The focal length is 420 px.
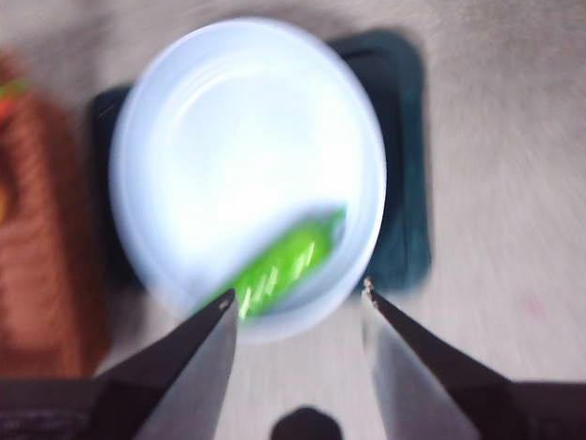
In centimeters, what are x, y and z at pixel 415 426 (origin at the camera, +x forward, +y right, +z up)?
(9.0, 2.6, -4.4)

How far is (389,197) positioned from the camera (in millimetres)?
252

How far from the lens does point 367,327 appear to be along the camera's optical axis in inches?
4.76

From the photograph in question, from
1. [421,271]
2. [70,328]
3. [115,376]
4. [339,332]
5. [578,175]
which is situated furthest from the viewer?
[70,328]

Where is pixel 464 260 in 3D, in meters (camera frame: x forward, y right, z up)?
(0.242, 0.099, -0.023)

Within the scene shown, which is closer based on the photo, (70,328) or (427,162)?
(427,162)

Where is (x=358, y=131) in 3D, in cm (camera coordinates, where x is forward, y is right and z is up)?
(23.6, 3.7, 5.0)

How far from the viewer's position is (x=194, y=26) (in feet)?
0.97

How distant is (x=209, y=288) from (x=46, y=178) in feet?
0.47

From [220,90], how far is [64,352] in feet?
0.71

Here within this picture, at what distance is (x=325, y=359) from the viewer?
0.29 m

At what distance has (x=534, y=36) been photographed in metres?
0.21

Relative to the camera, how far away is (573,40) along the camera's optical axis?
203mm

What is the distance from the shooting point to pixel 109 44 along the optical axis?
33.1cm

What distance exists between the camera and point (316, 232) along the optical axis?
24.8 cm

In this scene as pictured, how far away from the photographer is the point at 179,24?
300 mm

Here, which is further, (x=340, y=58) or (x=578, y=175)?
(x=340, y=58)

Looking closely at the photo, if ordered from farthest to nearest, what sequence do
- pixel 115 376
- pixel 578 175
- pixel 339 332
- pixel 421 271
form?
pixel 339 332 → pixel 421 271 → pixel 578 175 → pixel 115 376

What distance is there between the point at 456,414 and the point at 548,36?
209 millimetres

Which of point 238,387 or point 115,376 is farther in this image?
point 238,387

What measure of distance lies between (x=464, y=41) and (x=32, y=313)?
0.42 m

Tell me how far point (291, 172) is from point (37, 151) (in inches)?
7.36

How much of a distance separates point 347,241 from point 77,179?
241 mm
